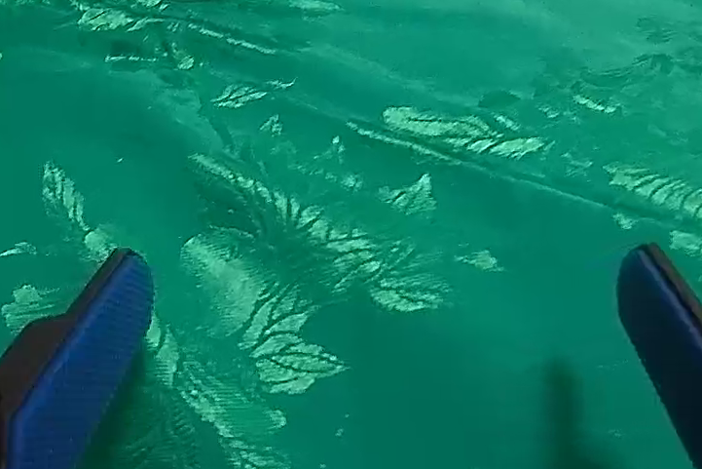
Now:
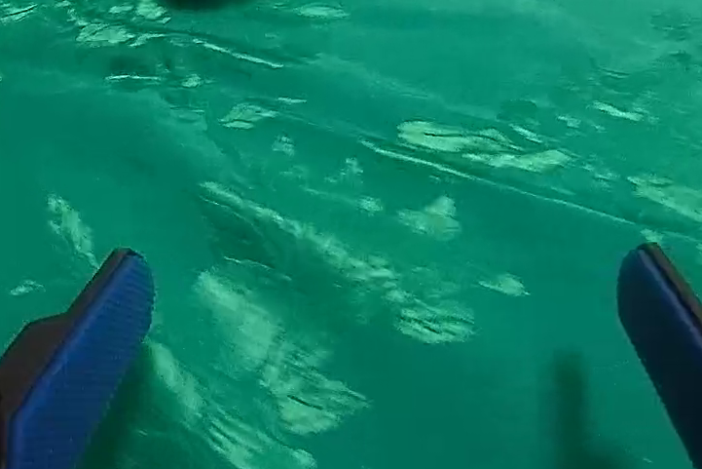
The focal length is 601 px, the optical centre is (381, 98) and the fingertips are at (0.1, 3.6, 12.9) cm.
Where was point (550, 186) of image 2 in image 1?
[528, 171]
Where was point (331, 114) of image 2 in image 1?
[319, 98]
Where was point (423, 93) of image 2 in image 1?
[408, 81]
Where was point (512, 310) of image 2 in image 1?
[488, 284]
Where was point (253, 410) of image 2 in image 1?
[232, 370]
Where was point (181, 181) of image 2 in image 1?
[173, 155]
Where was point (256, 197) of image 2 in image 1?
[244, 171]
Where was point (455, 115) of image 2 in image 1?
[439, 103]
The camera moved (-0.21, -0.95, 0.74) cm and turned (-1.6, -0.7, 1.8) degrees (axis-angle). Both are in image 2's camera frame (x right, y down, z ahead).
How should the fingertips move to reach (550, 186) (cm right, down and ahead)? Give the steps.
Match in image 1: (528, 171)
Lens distortion: small
Corrected for the turn = (528, 171) rotated by (1.6, 0.7, -1.8) degrees = (537, 149)
Shift in y = 149 - 186 = -37 px
Pixels from centre = 149 - 98 = 51 px
Depth = (focal length × move down - pixels from centre × move ahead) / shift = (601 × (-0.95) - 51 × 0.74) / (-37) = (-570.95 - 37.74) / (-37) = -608.69 / (-37) = 16.5 cm
Right of the camera ≈ 4.8 cm
Down from the camera ≈ 2.5 cm
Offset = (right, down, depth) - fingertips = (4.8, 2.5, 16.5) - (0.1, 3.6, 12.9) = (4.7, -1.1, 3.6) cm
Between the fingers? no
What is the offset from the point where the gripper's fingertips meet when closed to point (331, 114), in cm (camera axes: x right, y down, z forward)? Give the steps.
Match in image 1: (319, 98)
Lens distortion: small
Corrected for the turn = (319, 98) rotated by (1.6, 0.7, -1.8) degrees = (326, 83)
Shift in y = 83 - 114 = -31 px
Pixels from centre = 83 - 98 = -15 px
Depth = (focal length × move down - pixels from centre × move ahead) / shift = (601 × (-0.95) - (-15) × 0.74) / (-31) = (-570.95 - (-11.1)) / (-31) = -559.85 / (-31) = 18.1 cm
Right of the camera = (x - centre x) × depth / focal length = (331 - 381) × 18.1 / 601 = -1.5 cm
Down from the camera = (y - centre y) × depth / focal length = (114 - 98) × 18.1 / 601 = 0.5 cm
Offset = (right, down, depth) - fingertips = (-1.5, 0.5, 18.1) - (0.1, 3.6, 12.9) = (-1.6, -3.1, 5.2) cm
Between the fingers? no
